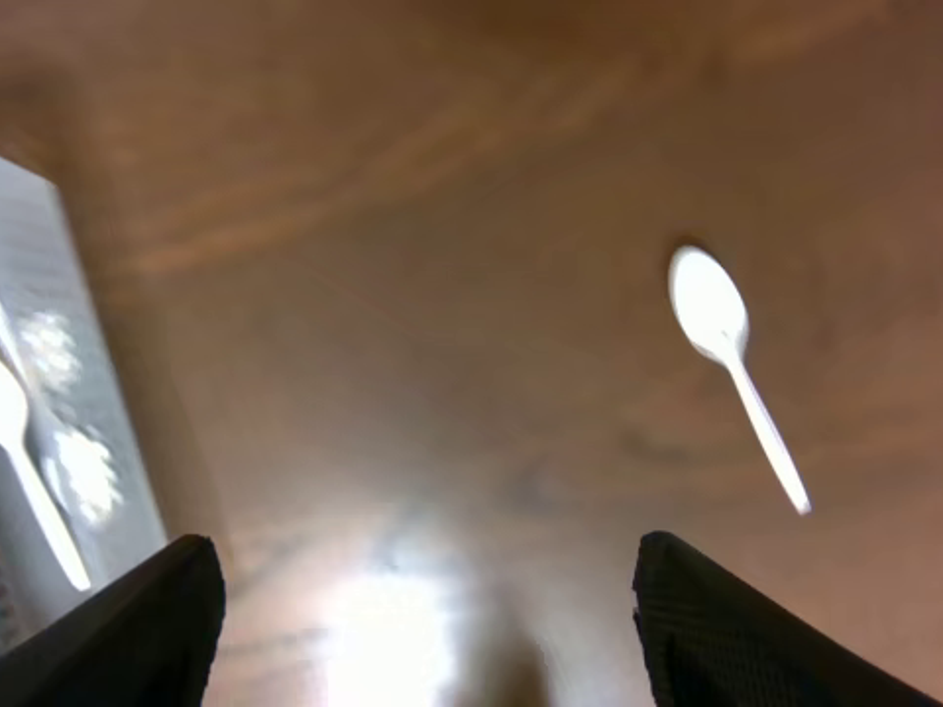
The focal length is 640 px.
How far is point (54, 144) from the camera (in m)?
0.40
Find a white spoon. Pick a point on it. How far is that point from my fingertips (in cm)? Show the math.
Where the fingertips would meet: at (415, 584), depth ≈ 9.5 cm
White spoon: at (708, 305), depth ≈ 37.7 cm
Ahead = object depth - fingertip depth = 37.7 - 9.5 = 28.2 cm
Right of the fingertips ≈ 17.3 cm
Down from the fingertips ≈ -6.2 cm
Straight-line distance = √(ahead² + right² + down²) = √(28.2² + 17.3² + (-6.2)²) = 33.7 cm
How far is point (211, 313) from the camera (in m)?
0.40
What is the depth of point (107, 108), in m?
0.40
